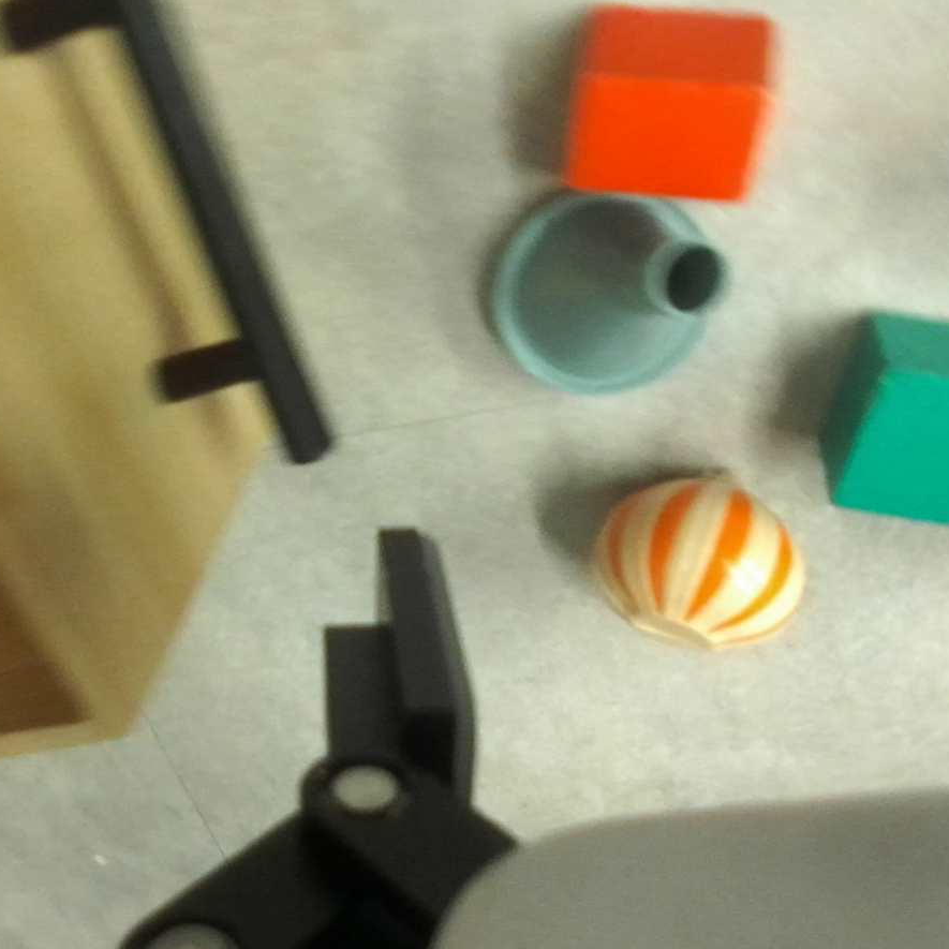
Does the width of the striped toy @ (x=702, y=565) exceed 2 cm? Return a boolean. True
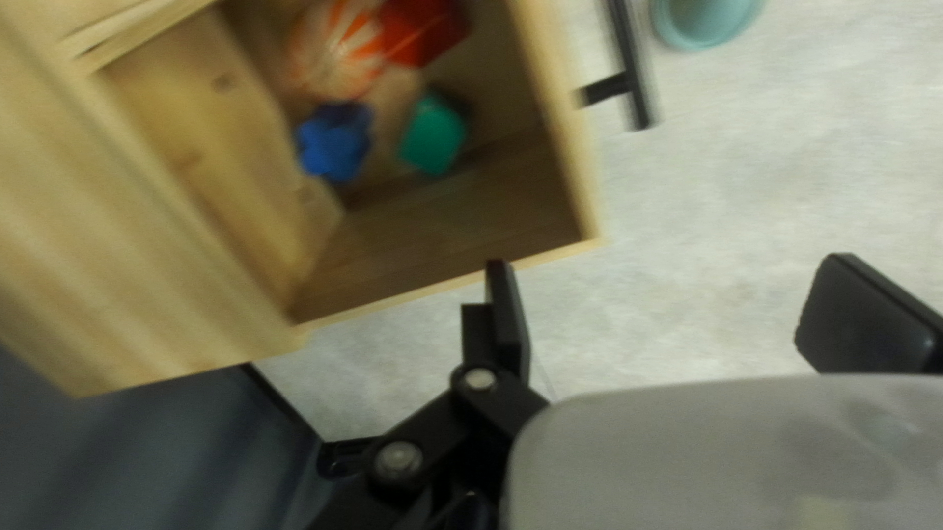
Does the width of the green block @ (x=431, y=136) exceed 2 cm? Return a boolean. True
